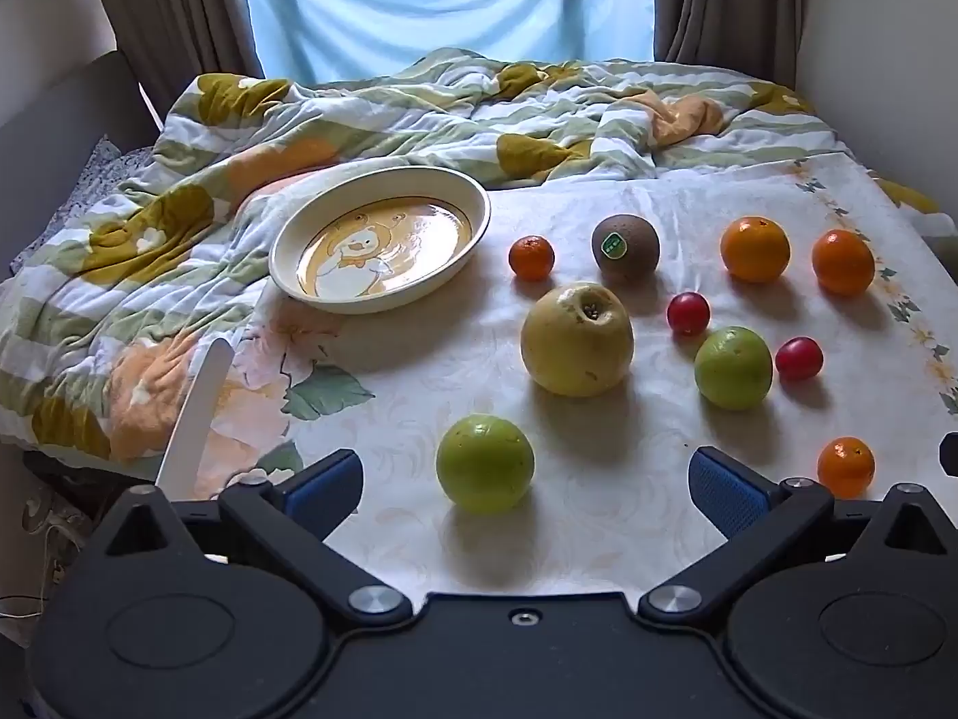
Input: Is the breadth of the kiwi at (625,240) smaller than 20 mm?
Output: no
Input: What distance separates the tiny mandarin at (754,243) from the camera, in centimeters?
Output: roughly 35.3 cm
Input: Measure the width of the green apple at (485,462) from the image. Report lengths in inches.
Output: roughly 2.0 in
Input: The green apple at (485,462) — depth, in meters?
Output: roughly 0.244 m
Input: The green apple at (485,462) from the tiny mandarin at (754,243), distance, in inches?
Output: roughly 10.2 in
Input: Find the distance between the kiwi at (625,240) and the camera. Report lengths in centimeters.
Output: roughly 36.3 cm
